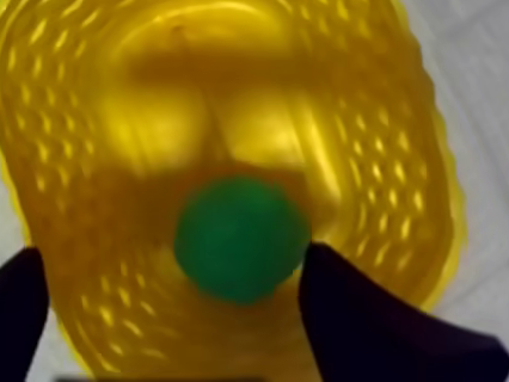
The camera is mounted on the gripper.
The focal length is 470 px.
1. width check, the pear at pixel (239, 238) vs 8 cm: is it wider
no
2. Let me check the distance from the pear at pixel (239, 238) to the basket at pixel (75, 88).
13 cm
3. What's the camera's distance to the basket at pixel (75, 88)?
26 cm
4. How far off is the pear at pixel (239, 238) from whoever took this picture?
22 cm
